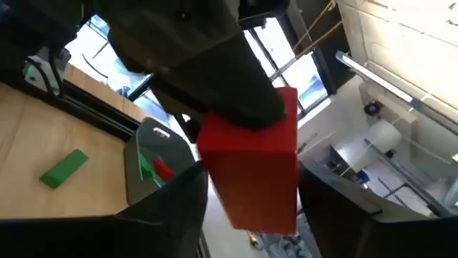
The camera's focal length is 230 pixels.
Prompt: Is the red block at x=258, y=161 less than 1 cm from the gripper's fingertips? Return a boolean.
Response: False

